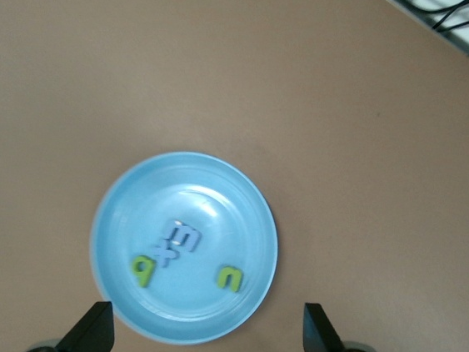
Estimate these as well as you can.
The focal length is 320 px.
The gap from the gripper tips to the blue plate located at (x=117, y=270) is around 8.8 inches.
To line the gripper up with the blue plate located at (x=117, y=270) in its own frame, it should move 4.5 inches to the left and 1.3 inches down.
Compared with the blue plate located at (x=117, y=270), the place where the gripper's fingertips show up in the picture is lower.
